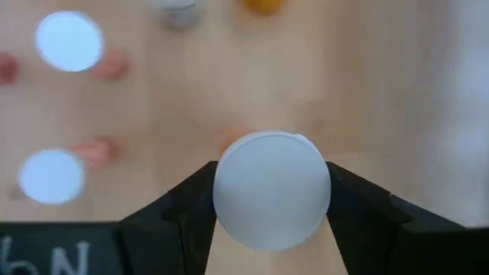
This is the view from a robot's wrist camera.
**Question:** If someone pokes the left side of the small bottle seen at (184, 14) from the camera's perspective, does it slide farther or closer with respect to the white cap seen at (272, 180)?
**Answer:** Closer

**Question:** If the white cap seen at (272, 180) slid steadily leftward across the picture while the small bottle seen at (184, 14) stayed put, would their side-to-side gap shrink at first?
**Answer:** Yes

